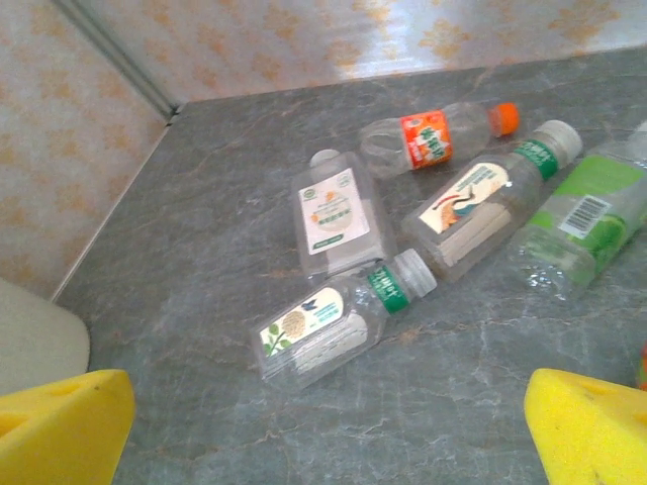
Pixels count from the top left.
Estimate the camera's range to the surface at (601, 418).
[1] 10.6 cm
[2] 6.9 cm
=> [2] 6.9 cm
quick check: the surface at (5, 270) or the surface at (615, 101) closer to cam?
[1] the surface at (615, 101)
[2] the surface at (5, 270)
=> [1] the surface at (615, 101)
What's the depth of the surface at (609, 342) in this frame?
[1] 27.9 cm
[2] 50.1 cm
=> [1] 27.9 cm
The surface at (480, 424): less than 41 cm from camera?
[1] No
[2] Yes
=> [2] Yes
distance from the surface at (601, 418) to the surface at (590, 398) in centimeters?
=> 0.5 cm.
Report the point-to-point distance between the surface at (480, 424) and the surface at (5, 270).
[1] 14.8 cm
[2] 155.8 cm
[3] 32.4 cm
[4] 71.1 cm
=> [4] 71.1 cm
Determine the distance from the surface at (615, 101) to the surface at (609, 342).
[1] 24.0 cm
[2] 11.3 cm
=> [1] 24.0 cm
